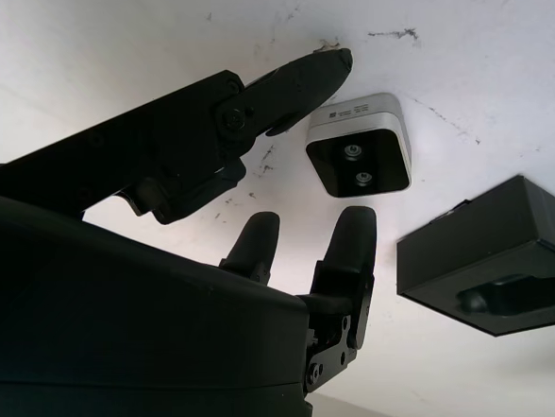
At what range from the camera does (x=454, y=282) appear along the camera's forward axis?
0.20 metres

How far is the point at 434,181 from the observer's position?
19.7 cm

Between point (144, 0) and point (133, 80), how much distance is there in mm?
44

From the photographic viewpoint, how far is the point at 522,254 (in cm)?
16.7

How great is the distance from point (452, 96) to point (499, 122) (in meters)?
0.03

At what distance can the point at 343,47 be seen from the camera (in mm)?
149

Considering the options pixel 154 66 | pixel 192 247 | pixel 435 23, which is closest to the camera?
pixel 435 23

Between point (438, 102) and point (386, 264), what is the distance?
0.485ft

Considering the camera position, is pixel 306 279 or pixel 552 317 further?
pixel 306 279

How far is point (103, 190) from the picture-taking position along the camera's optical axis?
76mm

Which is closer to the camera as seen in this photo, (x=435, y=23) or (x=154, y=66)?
(x=435, y=23)

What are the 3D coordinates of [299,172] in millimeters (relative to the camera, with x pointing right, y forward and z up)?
(13, 215, 21)

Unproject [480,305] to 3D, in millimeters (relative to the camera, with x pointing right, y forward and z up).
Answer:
(123, 221, -59)

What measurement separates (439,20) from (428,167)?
0.253 feet

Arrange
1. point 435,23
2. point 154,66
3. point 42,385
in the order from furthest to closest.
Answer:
point 154,66 → point 435,23 → point 42,385

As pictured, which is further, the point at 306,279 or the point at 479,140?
the point at 306,279

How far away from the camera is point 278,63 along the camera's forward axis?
0.16 meters

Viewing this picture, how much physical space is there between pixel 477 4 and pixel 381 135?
5.4cm

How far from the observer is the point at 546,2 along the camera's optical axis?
0.12 metres

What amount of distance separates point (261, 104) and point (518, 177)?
0.15m

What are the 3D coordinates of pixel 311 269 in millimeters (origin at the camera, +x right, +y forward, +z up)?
(29, 312, -51)

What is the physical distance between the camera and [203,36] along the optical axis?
15.8 cm

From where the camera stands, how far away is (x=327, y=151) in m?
0.17
